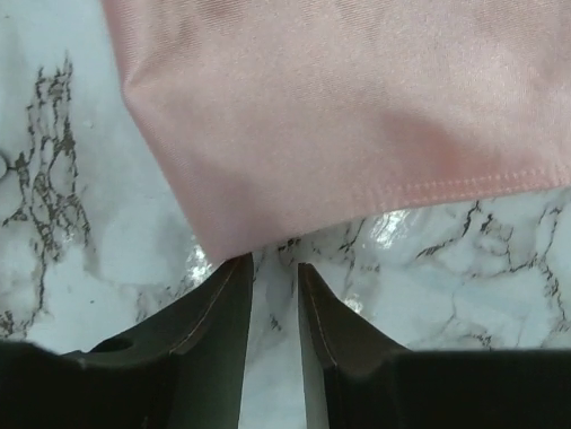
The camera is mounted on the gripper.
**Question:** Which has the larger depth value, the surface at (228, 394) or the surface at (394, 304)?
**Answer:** the surface at (394, 304)

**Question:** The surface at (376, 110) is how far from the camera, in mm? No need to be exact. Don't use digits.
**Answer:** one hundred thirty-seven millimetres

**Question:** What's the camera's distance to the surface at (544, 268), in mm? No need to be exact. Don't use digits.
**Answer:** one hundred sixty millimetres

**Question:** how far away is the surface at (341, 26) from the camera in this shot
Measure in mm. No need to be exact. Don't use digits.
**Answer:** one hundred thirty-one millimetres

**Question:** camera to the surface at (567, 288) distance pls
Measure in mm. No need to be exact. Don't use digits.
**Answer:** one hundred sixty-three millimetres

